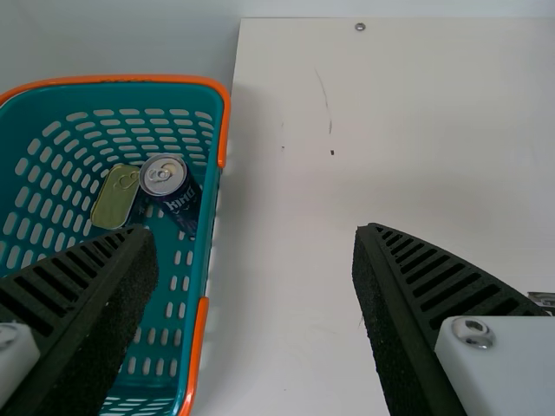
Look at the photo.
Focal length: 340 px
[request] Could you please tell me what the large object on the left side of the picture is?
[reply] A plastic basket
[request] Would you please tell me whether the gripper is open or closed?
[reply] It is open
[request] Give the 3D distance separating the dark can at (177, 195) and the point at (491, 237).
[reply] 33.8 cm
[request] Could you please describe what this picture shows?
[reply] A gripper with two dark, ribbed fingers is above a white surface, beside a teal basket with orange trim that holds a dark drink can and a flat metal tin.
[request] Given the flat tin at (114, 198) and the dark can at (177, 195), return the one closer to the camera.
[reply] the dark can
